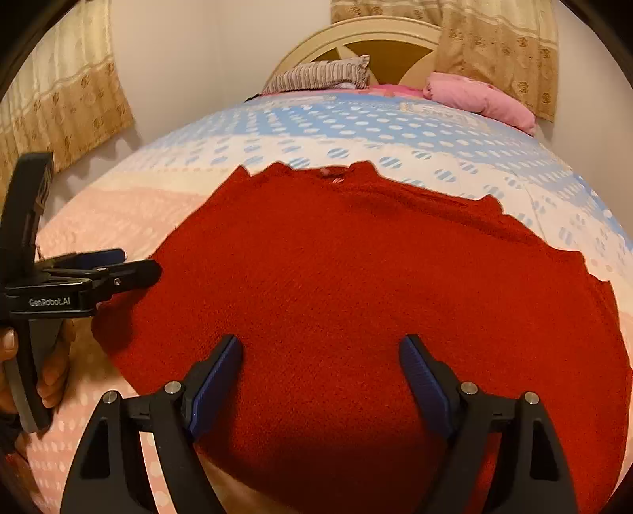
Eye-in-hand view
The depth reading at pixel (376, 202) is 20.3 cm.
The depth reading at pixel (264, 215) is 19.7 cm.
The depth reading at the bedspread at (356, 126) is 42.4 cm.
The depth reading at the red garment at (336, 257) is 16.3 cm.
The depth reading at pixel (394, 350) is 11.6 cm.
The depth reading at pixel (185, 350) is 11.6 cm.
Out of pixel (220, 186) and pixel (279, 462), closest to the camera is pixel (279, 462).
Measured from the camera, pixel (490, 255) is 16.0 cm away.
